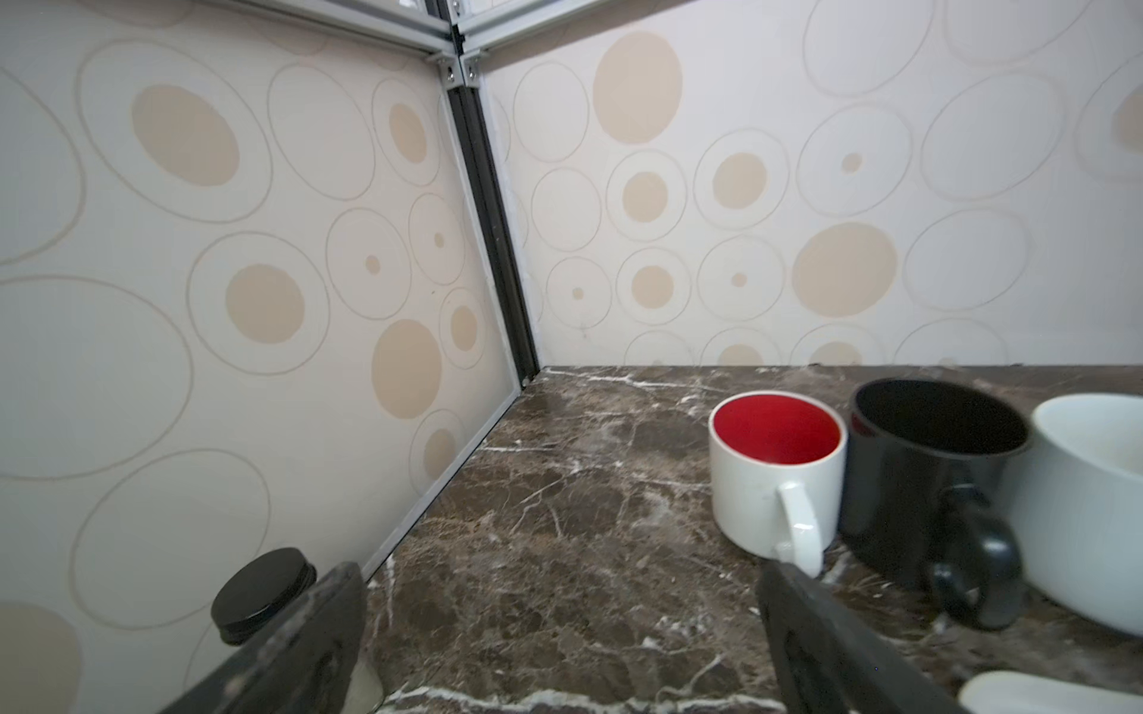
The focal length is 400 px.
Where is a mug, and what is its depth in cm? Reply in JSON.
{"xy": [775, 432], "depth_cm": 31.1}
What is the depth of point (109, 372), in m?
0.236
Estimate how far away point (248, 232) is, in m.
0.305
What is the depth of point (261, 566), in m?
0.213
